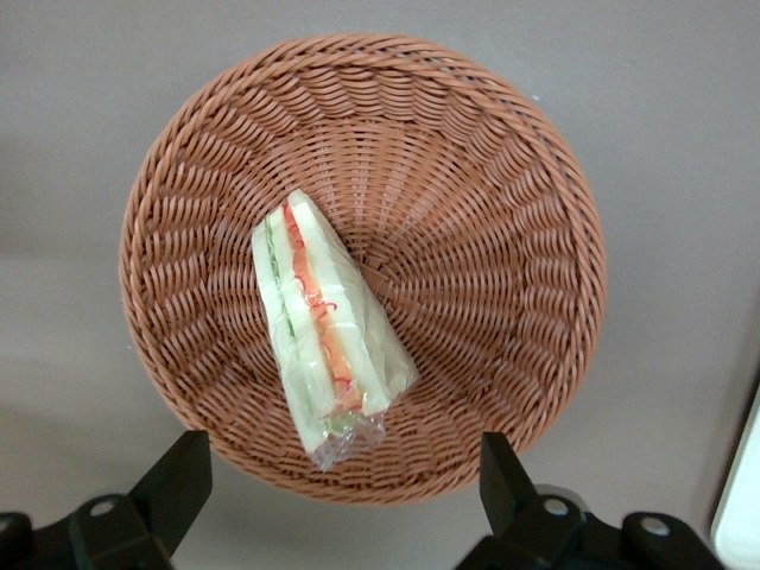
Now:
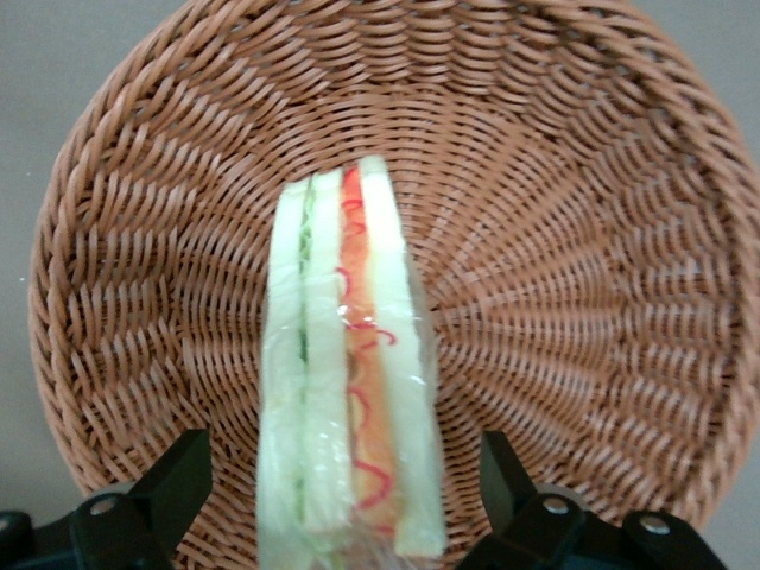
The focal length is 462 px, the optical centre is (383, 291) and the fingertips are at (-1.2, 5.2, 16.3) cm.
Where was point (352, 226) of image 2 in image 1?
[296, 244]
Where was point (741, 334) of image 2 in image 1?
[581, 282]
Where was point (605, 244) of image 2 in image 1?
[505, 219]
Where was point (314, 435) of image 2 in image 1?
[307, 373]
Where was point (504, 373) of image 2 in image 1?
[439, 317]
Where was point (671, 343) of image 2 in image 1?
[550, 286]
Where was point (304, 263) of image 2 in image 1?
[277, 278]
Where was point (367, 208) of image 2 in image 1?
[300, 229]
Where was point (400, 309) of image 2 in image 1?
[335, 286]
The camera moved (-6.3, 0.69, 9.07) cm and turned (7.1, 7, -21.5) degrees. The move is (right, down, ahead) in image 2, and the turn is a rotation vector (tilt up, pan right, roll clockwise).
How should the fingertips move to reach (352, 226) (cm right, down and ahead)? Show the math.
In image 1: (296, 244)
Lens distortion: small
Without the rotation = (296, 244) rotated by (-7.1, -7, 21.5) degrees = (252, 260)
Parallax in x = 252 − 352 = -100 px
Pixels from centre = 252 − 383 = -131 px
Depth = (focal length × move right − pixels from centre × move ahead) ÷ parallax = (462 × (-6.3) − (-131) × 9.07) ÷ (-100) = (-2910.6 − (-1188.17)) ÷ (-100) = -1722.43 ÷ (-100) = 17.2 cm
Right of the camera = (x − centre x) × depth ÷ focal length = (352 − 383) × 17.2 ÷ 462 = -1.2 cm
Down from the camera = (y − centre y) × depth ÷ focal length = (226 − 291) × 17.2 ÷ 462 = -2.4 cm
Offset = (right, down, depth) − fingertips = (-1.2, -2.4, 17.2) − (-1.2, 5.2, 16.3) = (0.0, -7.6, 0.9) cm
Between the fingers? no
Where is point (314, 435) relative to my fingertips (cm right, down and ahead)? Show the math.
In image 1: (307, 373)
Lens distortion: small
Without the rotation = (307, 373) rotated by (-7.1, -7, 21.5) degrees = (208, 389)
Parallax in x = 208 − 314 = -106 px
Pixels from centre = 208 − 383 = -175 px
Depth = (focal length × move right − pixels from centre × move ahead) ÷ parallax = (462 × (-6.3) − (-175) × 9.07) ÷ (-106) = (-2910.6 − (-1587.25)) ÷ (-106) = -1323.35 ÷ (-106) = 12.5 cm
Right of the camera = (x − centre x) × depth ÷ focal length = (314 − 383) × 12.5 ÷ 462 = -1.9 cm
Down from the camera = (y − centre y) × depth ÷ focal length = (435 − 291) × 12.5 ÷ 462 = 3.9 cm
Offset = (right, down, depth) − fingertips = (-1.9, 3.9, 12.5) − (-1.2, 5.2, 16.3) = (-0.7, -1.3, -3.8) cm
Between the fingers? no
